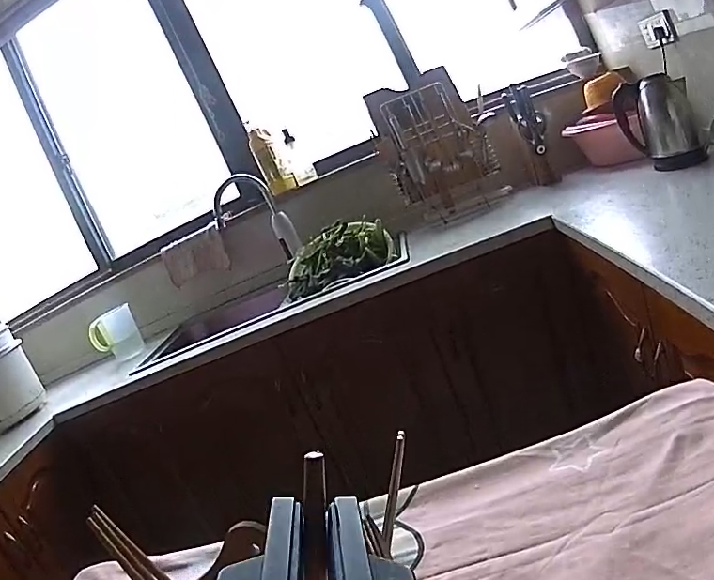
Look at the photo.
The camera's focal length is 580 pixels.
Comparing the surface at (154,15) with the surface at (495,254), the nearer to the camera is the surface at (495,254).
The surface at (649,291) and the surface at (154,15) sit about 1.91 metres from each other.
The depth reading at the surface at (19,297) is 2.19 metres.
